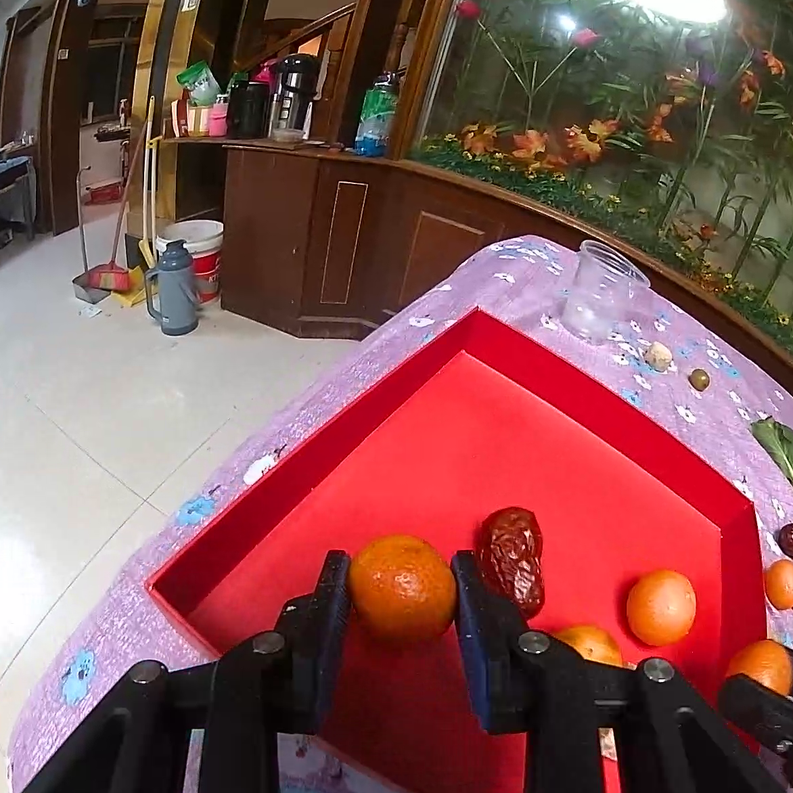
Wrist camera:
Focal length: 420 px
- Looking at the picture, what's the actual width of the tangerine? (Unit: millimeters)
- Approximately 27mm.
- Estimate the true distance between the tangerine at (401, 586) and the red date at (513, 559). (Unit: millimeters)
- Approximately 62mm.
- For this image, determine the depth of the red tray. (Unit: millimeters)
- Approximately 238mm.
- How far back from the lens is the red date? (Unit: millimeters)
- Approximately 145mm.
